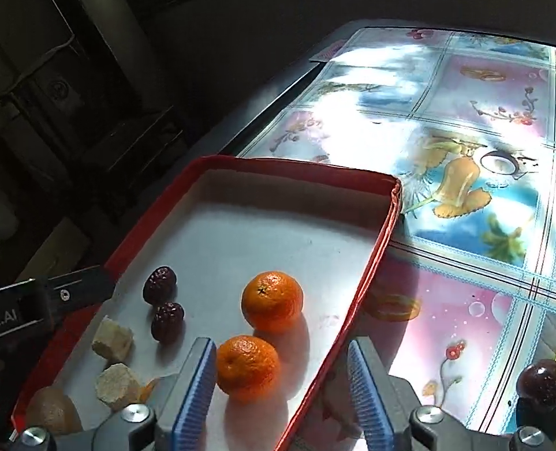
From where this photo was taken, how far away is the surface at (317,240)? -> 24.7 centimetres
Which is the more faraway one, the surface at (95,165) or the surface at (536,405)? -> the surface at (95,165)
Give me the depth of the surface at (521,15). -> 78.0 centimetres
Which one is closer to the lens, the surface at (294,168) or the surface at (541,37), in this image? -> the surface at (294,168)
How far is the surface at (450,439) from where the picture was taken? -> 6.2 centimetres
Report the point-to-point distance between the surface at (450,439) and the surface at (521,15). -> 125.6 centimetres
